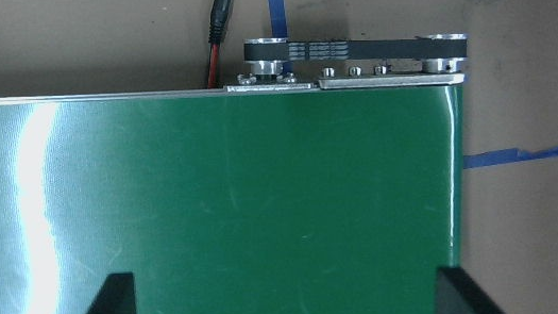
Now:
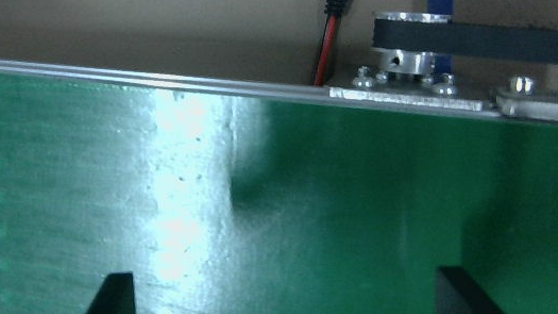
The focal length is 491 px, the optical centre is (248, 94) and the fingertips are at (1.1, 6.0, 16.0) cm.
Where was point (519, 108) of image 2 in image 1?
[328, 83]
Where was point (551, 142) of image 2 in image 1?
[347, 101]
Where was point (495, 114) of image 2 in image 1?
[318, 89]
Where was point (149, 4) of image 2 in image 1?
[74, 47]
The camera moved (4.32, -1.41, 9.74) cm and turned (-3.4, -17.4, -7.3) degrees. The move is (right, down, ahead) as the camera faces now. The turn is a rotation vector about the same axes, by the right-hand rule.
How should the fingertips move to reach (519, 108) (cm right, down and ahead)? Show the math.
In image 1: (328, 83)
Lens distortion: small
Corrected for the turn = (328, 83) rotated by (3.4, 17.4, 7.3) degrees = (497, 73)
Disparity in y = 73 - 108 = -35 px
Pixels from centre = 73 - 94 = -21 px
Depth = (focal length * move down - pixels from centre * move ahead) / disparity = (491 * (-1.41) - (-21) * 9.74) / (-35) = (-692.31 - (-204.54)) / (-35) = -487.77 / (-35) = 13.9 cm
Right of the camera = (x - centre x) * depth / focal length = (519 - 248) * 13.9 / 491 = 7.7 cm
Down from the camera = (y - centre y) * depth / focal length = (108 - 94) * 13.9 / 491 = 0.4 cm
Offset = (right, down, depth) - fingertips = (7.7, 0.4, 13.9) - (1.1, 6.0, 16.0) = (6.6, -5.6, -2.1) cm
If I closed now, would that point be between the fingertips? no
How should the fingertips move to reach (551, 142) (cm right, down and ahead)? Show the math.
In image 1: (347, 101)
Lens distortion: small
Corrected for the turn = (347, 101) rotated by (3.4, 17.4, 7.3) degrees = (518, 95)
Disparity in y = 95 - 142 = -47 px
Pixels from centre = 95 - 94 = 1 px
Depth = (focal length * move down - pixels from centre * move ahead) / disparity = (491 * (-1.41) - 1 * 9.74) / (-47) = (-692.31 - 9.74) / (-47) = -702.05 / (-47) = 14.9 cm
Right of the camera = (x - centre x) * depth / focal length = (551 - 248) * 14.9 / 491 = 9.2 cm
Down from the camera = (y - centre y) * depth / focal length = (142 - 94) * 14.9 / 491 = 1.5 cm
Offset = (right, down, depth) - fingertips = (9.2, 1.5, 14.9) - (1.1, 6.0, 16.0) = (8.1, -4.5, -1.1) cm
If I closed now, would that point be between the fingertips? no
